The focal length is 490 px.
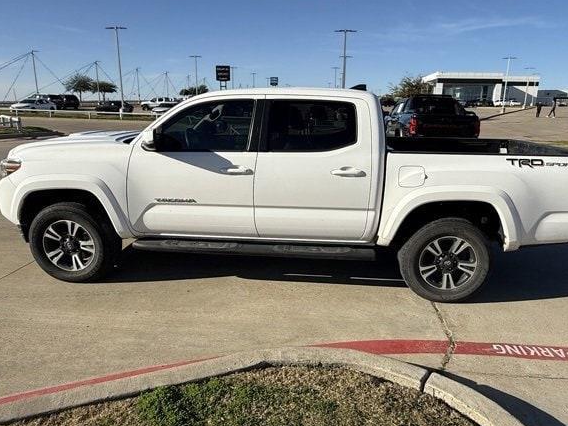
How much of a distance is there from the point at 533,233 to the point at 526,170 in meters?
0.56

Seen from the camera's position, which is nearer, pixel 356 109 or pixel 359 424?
pixel 359 424

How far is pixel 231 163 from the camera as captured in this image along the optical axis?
4360 mm

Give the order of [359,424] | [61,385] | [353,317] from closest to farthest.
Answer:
[359,424]
[61,385]
[353,317]

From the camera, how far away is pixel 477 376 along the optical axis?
327cm

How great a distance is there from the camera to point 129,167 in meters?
4.49

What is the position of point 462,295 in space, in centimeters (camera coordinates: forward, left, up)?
(437, -161, -74)

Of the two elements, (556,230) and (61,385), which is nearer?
(61,385)

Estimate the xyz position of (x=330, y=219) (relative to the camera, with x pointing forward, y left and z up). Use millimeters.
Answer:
(4351, -414, -57)

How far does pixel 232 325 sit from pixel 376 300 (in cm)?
136

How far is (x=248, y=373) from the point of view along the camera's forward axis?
3.13 metres

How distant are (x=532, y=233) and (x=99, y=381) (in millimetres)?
3578

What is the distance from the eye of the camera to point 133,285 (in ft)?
15.8

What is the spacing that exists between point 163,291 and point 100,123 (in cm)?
3135

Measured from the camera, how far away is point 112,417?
272cm

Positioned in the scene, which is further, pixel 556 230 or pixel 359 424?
pixel 556 230

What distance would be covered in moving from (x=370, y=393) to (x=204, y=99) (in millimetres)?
2930

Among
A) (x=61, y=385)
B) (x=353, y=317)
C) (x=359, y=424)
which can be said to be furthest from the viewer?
(x=353, y=317)

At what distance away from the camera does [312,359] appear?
10.6 ft

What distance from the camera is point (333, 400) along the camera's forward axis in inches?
112

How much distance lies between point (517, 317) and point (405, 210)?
133 cm

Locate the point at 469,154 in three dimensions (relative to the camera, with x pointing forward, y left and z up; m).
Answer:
(4.14, -1.59, 0.50)

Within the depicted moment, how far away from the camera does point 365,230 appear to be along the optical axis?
436 centimetres
